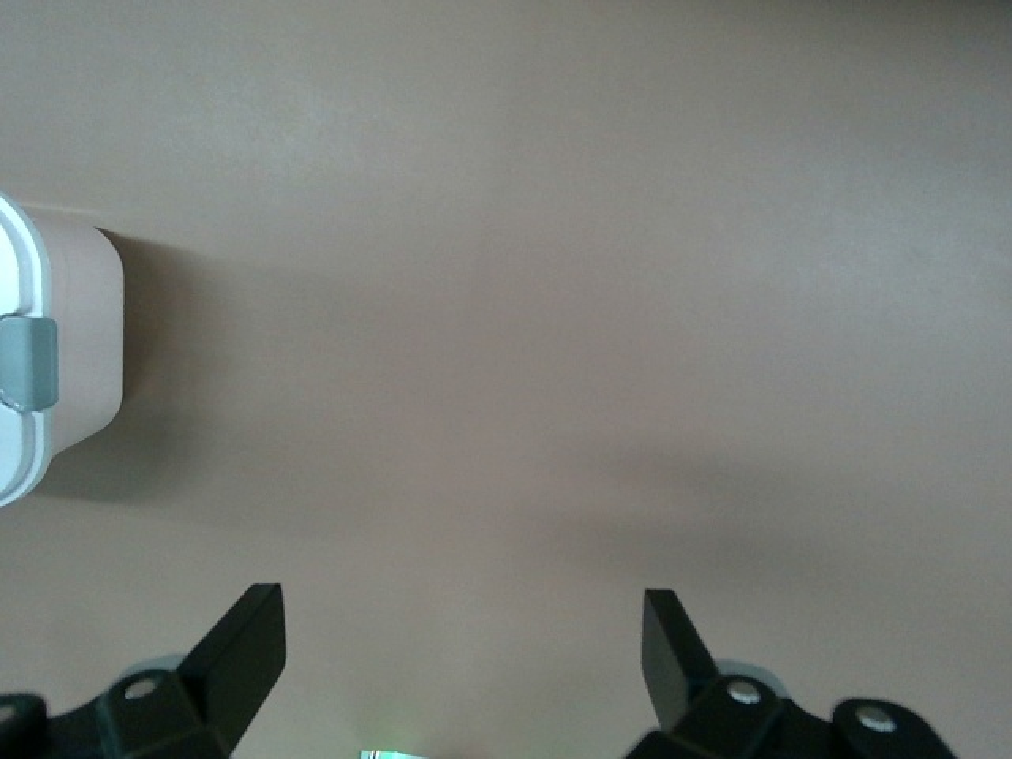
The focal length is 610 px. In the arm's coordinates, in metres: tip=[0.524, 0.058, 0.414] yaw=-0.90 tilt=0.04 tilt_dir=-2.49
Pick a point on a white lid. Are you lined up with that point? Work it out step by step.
White lid: pixel (26, 449)
Where the gripper would land: (494, 376)
Gap right in the image ≈ -0.327 m
Gap up in the image ≈ -0.025 m
Image right, in the arm's axes = (cos(yaw), sin(yaw)) = (cos(-0.90), sin(-0.90)) = (0.622, -0.783)
Image up, in the arm's axes = (-sin(yaw), cos(yaw)) = (0.783, 0.622)
Move = gap right × image right + gap up × image up = -0.327 × (0.622, -0.783) + (-0.025) × (0.783, 0.622) = (-0.223, 0.240) m
New position = tip + move = (0.524, 0.058) + (-0.223, 0.240) = (0.301, 0.298) m
Length of the move = √((-0.223)² + 0.240²) = 0.328 m
Lined up (within 0.02 m)? 0.328 ≥ 0.02, so no
